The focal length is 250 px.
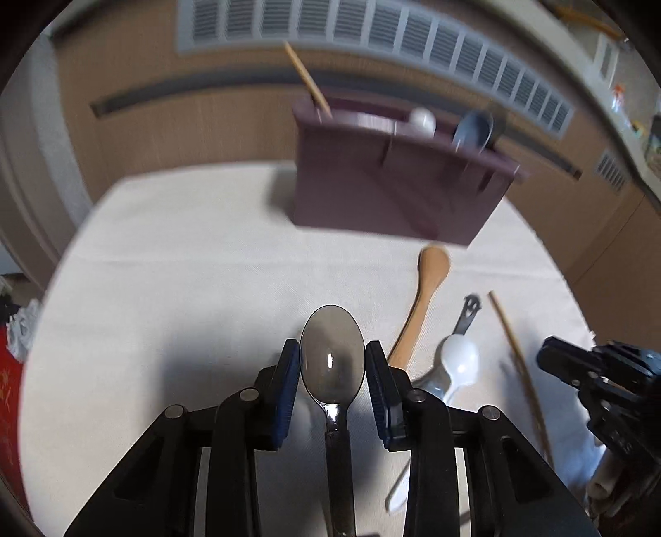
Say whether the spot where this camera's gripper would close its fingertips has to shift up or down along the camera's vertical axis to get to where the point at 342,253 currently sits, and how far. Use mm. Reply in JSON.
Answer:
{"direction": "up", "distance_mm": 55}

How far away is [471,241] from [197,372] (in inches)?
10.33

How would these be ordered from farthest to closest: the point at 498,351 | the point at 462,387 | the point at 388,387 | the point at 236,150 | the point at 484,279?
the point at 236,150 → the point at 484,279 → the point at 498,351 → the point at 462,387 → the point at 388,387

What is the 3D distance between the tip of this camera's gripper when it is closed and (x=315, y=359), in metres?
0.01

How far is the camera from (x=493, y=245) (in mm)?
250

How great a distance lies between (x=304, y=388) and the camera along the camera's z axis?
0.448 feet

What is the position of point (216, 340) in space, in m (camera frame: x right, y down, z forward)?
(-0.072, 0.039, 0.144)

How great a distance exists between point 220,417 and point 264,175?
0.838 ft

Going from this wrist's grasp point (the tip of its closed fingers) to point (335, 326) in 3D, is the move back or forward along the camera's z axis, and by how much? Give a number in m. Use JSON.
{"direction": "forward", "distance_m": 0.020}

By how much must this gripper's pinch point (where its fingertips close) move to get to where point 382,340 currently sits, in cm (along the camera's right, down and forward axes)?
(3.4, 0.6, 3.3)

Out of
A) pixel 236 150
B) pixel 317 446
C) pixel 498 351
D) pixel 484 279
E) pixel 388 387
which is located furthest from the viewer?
pixel 236 150

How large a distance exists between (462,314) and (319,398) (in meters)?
0.13

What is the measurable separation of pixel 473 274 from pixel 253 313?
195mm

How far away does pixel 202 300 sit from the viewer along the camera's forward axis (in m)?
0.16

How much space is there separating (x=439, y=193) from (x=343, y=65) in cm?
18.1

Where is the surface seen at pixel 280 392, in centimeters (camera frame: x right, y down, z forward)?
(-1.8, 4.1, 8.3)

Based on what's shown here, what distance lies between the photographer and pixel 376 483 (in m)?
0.11

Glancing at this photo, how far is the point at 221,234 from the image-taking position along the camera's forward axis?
0.20 m

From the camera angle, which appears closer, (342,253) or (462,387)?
(462,387)

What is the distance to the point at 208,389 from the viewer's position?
0.12 m

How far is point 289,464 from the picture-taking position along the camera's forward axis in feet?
0.35

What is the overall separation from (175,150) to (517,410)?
0.45 meters

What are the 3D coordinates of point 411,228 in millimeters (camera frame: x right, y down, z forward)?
(71, -45, 217)

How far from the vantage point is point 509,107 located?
0.23 meters

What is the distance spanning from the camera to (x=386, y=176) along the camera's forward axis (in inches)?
6.81

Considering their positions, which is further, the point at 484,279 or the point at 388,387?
the point at 484,279

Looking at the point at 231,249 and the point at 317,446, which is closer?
the point at 317,446
